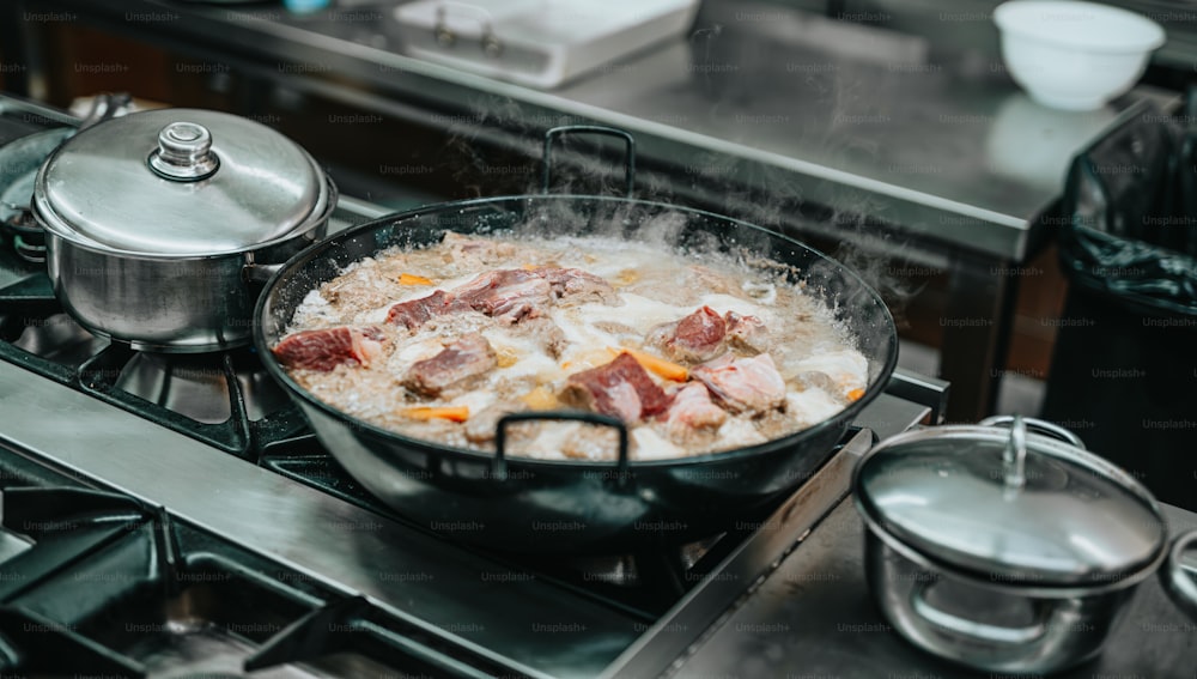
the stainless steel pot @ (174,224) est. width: 0.24 m
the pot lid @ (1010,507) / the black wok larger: the black wok
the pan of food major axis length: 0.48 m
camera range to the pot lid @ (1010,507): 1.15 m
